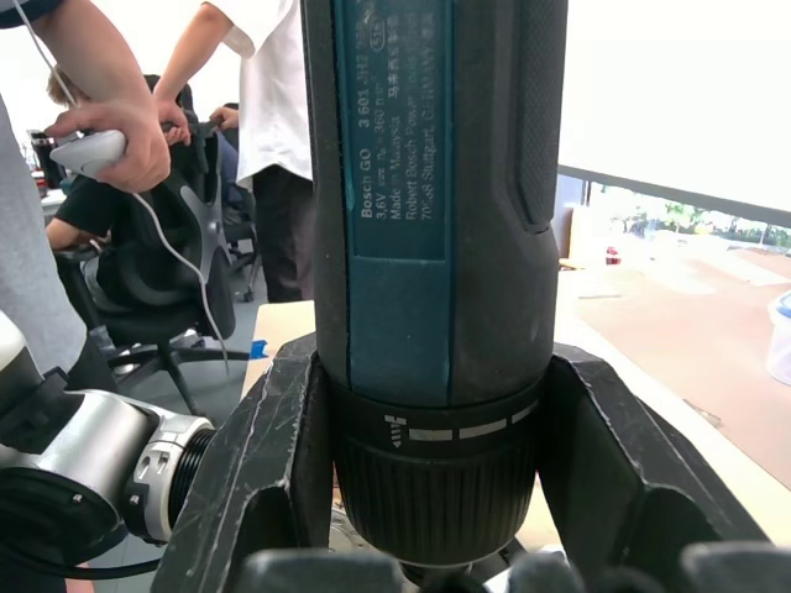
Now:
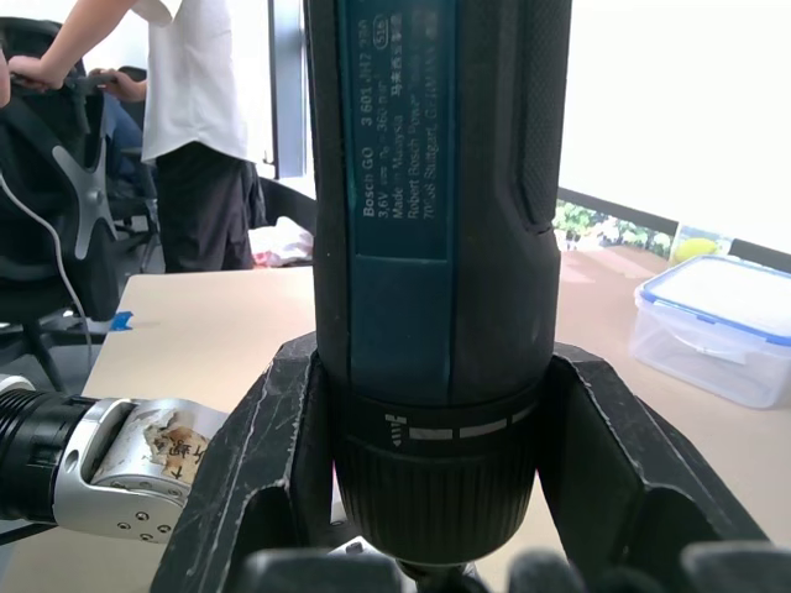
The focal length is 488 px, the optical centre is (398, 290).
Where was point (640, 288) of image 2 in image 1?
[777, 302]
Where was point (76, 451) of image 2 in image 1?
hidden
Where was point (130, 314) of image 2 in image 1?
[264, 342]
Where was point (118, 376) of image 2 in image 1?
hidden
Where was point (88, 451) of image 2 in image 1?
hidden
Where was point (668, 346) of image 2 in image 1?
out of view
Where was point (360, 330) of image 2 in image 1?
on the gripper
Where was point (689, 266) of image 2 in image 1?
out of view
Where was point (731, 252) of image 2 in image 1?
out of view
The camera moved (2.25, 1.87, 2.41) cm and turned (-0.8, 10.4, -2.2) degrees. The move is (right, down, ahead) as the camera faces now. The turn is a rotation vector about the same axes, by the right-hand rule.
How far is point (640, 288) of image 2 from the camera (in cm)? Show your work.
In image 1: (777, 302)
Lens distortion: small
With the camera's turn undone = (777, 302) rotated by (0.8, -10.4, 2.2) degrees = (651, 306)
Shift in y = 306 - 288 = 18 px
Pixels from centre = 306 - 290 = 16 px
Depth = (focal length * move down - pixels from centre * move ahead) / shift = (488 * 1.87 - 16 * 2.41) / 18 = (912.56 - 38.56) / 18 = 874 / 18 = 48.6 cm
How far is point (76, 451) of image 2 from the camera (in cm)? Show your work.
In image 1: hidden, so can't triangulate
Depth ≈ 20.3 cm
